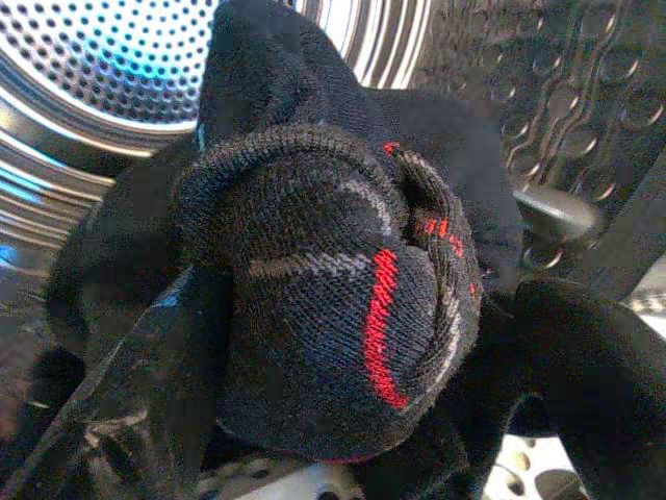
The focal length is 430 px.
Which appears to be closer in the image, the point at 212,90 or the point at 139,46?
the point at 212,90

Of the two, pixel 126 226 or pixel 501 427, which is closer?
pixel 501 427

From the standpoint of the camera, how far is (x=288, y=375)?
0.07m

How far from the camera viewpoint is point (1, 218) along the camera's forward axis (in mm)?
404

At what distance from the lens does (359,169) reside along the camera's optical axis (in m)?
0.07

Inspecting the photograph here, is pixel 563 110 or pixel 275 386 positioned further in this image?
pixel 563 110

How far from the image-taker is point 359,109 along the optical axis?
97mm

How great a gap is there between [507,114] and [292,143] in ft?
1.27

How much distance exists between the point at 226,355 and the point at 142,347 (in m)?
0.02

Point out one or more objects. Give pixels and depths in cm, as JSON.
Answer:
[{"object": "balled black sock", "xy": [334, 313], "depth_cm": 6.4}]

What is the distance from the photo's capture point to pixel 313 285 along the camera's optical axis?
65 millimetres

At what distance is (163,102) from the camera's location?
48.9 centimetres

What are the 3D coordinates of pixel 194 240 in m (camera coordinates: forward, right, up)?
(0.088, -0.029, 0.002)

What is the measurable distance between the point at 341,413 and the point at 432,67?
1.692 ft

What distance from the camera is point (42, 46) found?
1.364ft

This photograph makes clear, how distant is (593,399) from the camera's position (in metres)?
0.07

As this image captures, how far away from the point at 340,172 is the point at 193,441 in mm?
51

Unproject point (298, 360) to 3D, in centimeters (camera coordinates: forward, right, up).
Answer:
(6.9, -0.6, -1.8)
